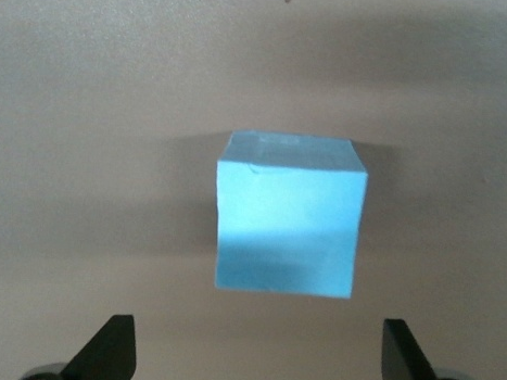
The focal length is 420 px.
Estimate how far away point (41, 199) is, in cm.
23.3
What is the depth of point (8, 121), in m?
0.22
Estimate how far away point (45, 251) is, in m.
0.24
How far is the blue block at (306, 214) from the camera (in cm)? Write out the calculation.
Physical size ≈ 5.6 cm
Edges: (218, 208), (359, 219)
Size in the image = √((359 - 218)² + (219 - 208)²) = 141 px
Distance = focal length · physical size / size in the image = 420 · 5.6 / 141 = 16.7 cm
